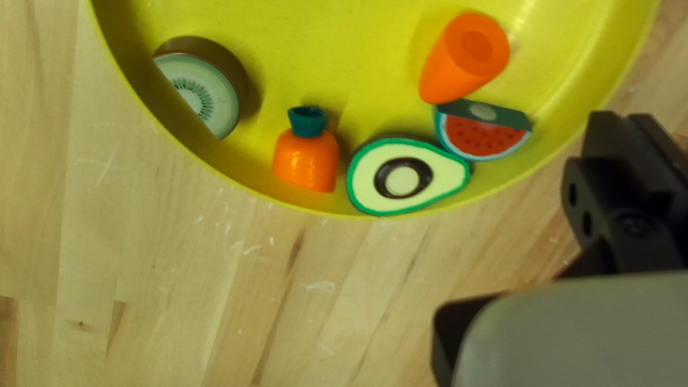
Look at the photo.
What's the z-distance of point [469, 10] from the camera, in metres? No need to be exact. 0.26
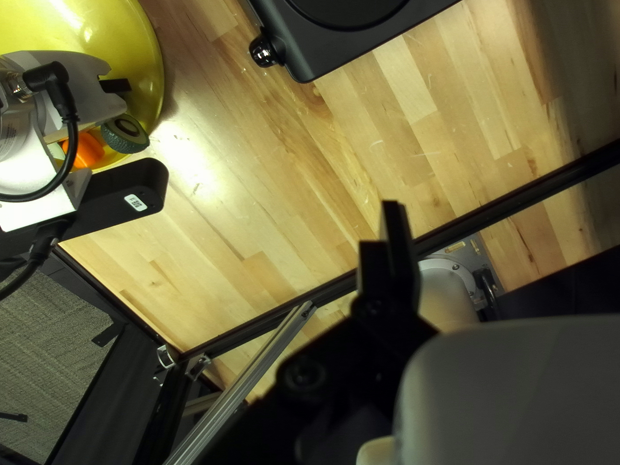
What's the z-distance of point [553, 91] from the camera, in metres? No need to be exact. 0.50
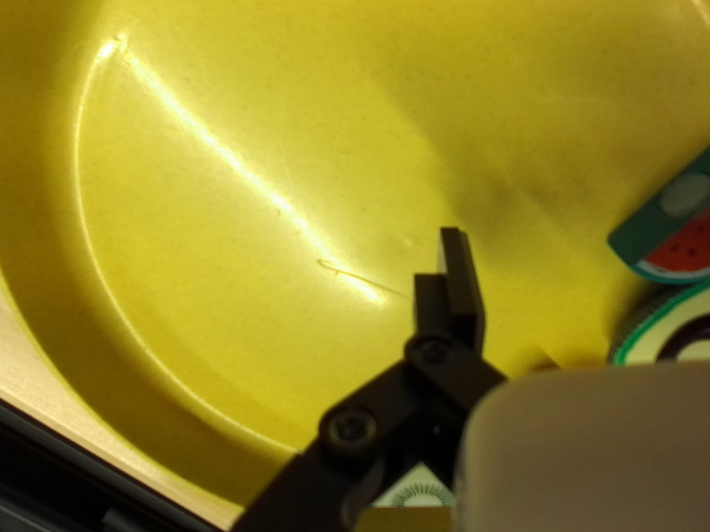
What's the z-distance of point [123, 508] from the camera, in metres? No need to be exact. 0.25
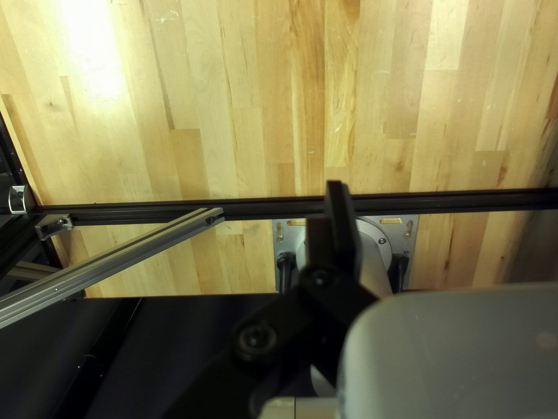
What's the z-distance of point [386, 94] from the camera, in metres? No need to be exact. 0.44
